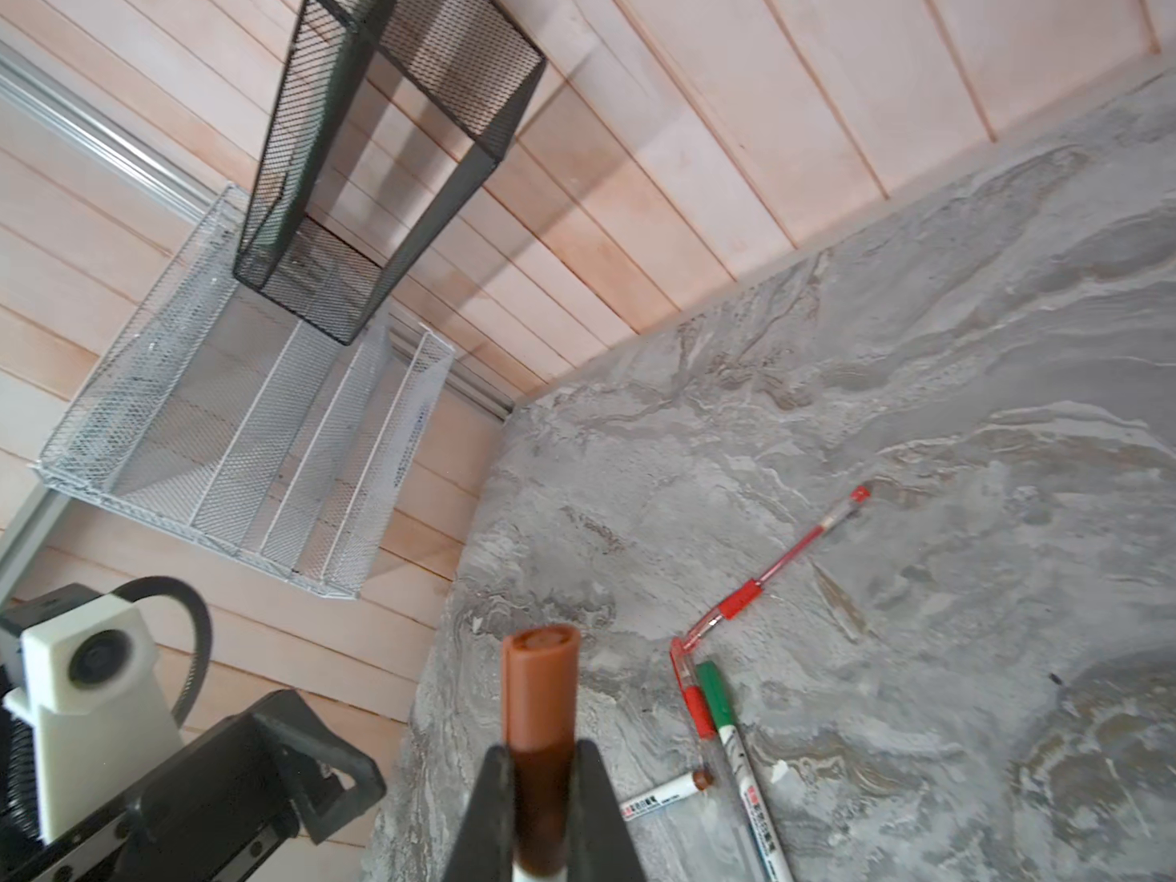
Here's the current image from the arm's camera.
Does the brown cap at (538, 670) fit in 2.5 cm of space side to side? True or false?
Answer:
true
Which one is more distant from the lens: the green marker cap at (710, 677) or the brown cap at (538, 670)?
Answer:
the green marker cap
